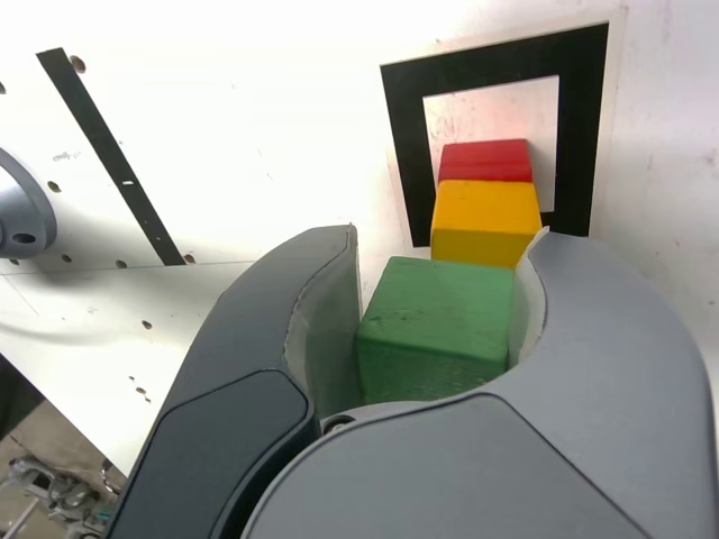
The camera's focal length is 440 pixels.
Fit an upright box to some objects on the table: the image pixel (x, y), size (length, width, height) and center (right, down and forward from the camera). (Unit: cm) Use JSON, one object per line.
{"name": "red block", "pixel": [508, 161], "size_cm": [3.9, 0.6, 3.8], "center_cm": [5.9, -5.3, 20.6]}

